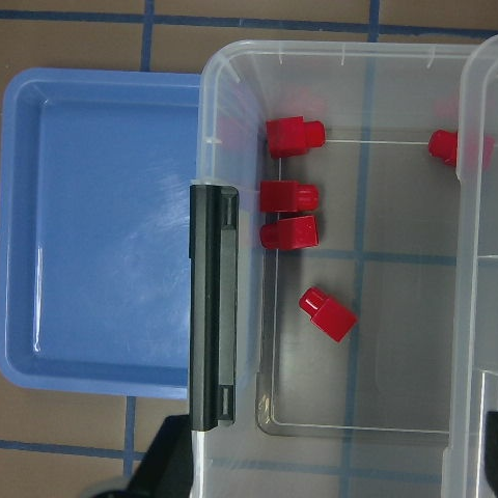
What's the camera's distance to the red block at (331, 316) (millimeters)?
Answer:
The distance between the lens and the red block at (331, 316) is 475 millimetres.
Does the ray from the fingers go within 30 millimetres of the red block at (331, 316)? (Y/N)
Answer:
N.
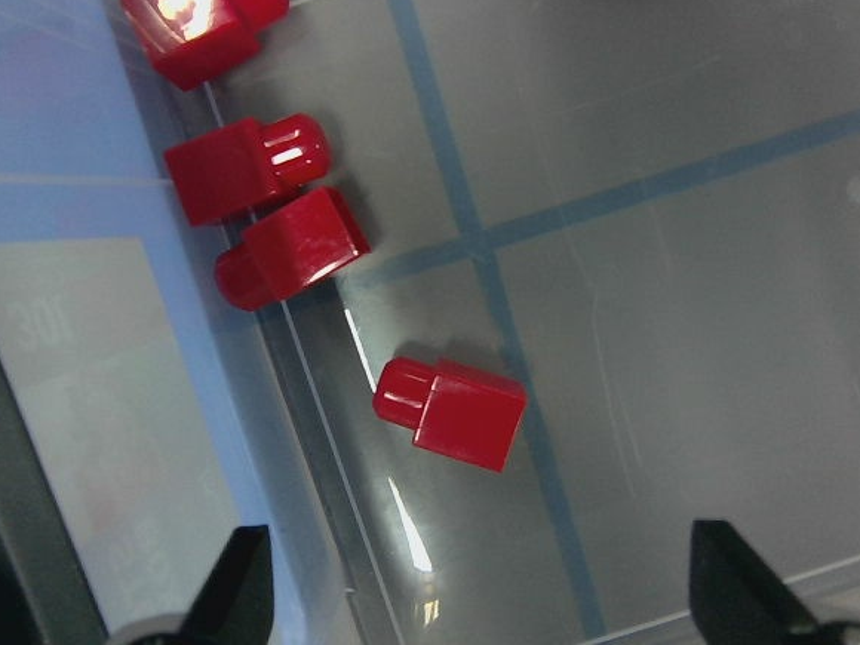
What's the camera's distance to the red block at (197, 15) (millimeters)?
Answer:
The distance between the lens and the red block at (197, 15) is 256 millimetres.
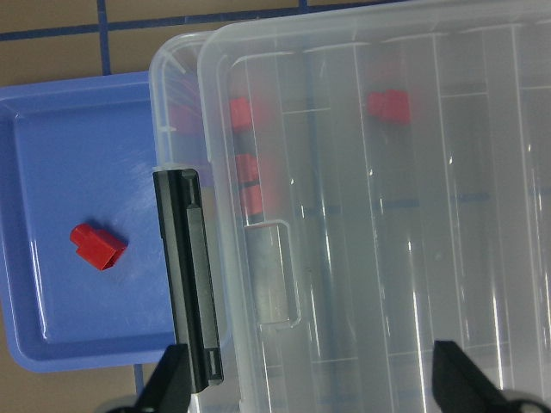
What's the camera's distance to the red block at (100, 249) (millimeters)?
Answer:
The distance between the lens and the red block at (100, 249) is 455 millimetres.
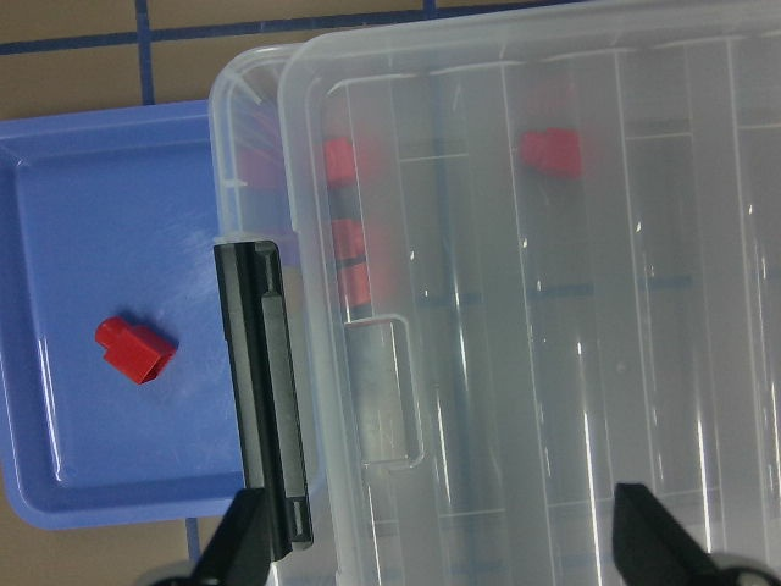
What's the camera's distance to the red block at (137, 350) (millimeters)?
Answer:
The distance between the lens and the red block at (137, 350) is 451 millimetres.
